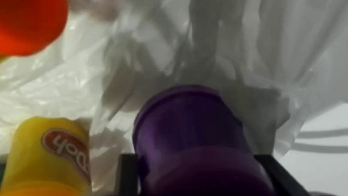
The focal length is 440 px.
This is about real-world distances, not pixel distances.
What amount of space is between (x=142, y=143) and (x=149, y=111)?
1.3 cm

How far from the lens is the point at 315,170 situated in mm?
269

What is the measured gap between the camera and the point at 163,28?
0.158 metres

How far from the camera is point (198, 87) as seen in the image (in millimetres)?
165

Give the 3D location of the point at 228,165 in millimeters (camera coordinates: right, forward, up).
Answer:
(16, 130, -20)

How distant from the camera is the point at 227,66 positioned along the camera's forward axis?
6.58 inches

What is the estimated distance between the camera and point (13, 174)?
0.173 metres

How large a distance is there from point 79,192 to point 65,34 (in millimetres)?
63

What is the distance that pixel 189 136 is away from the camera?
144mm

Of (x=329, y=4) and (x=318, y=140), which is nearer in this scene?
(x=329, y=4)

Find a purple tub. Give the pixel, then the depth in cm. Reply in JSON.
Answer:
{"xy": [195, 166], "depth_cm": 12.8}

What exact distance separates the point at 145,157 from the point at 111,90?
0.037 metres

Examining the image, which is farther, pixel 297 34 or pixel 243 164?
pixel 297 34

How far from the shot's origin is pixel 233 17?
159 millimetres

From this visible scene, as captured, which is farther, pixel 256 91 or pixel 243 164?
pixel 256 91

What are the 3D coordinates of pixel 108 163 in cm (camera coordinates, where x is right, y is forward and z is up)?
(-3.0, 19.9, -3.0)

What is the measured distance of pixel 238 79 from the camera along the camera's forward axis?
0.558 ft

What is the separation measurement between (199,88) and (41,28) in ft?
0.208
